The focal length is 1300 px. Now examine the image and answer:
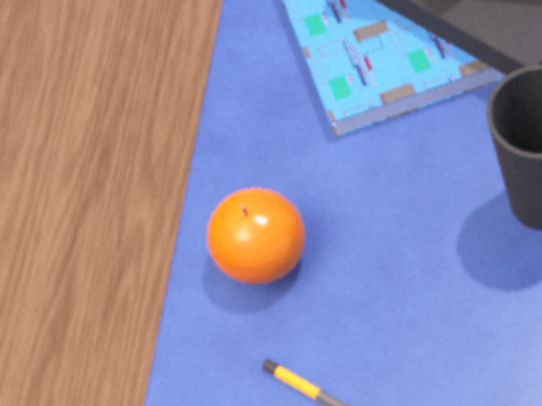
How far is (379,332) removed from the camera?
0.824m

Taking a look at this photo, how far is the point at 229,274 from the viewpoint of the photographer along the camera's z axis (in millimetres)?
835

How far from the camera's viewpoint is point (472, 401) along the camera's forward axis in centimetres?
78.8

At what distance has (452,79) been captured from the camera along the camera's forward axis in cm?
88.4
